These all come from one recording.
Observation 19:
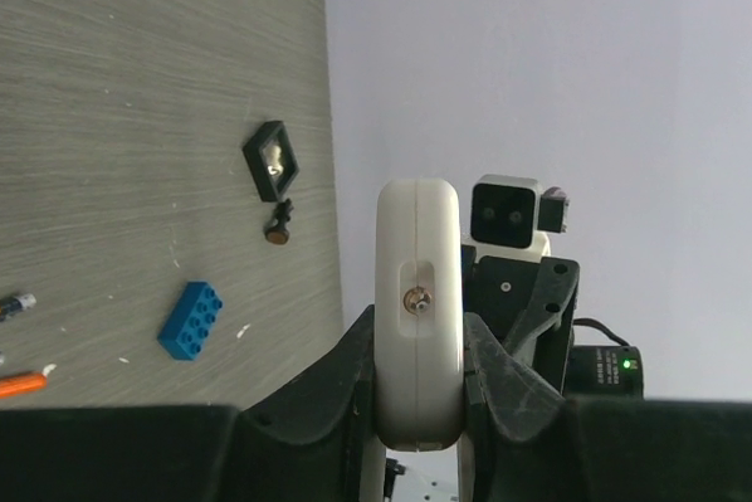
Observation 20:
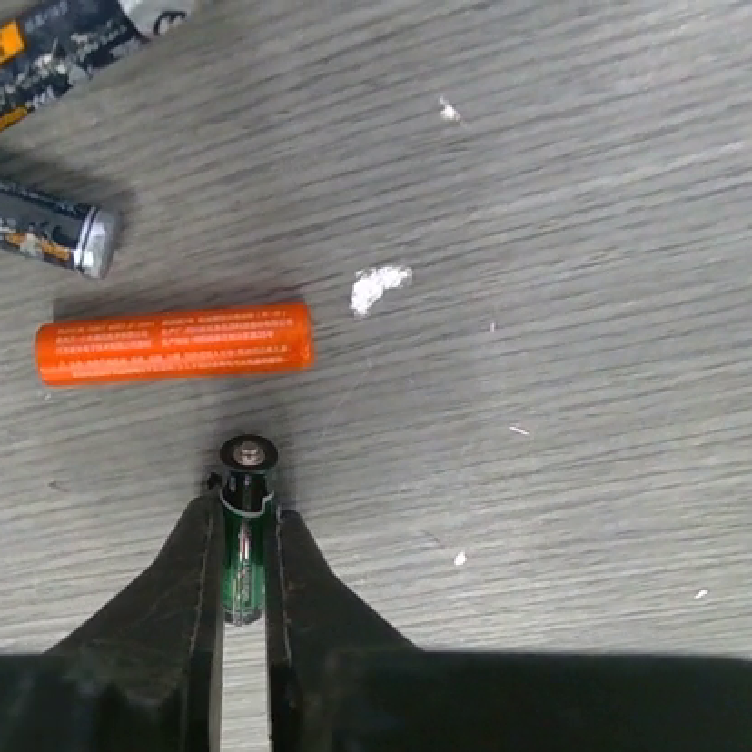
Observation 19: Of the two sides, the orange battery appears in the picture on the left.
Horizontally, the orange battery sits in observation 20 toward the left.
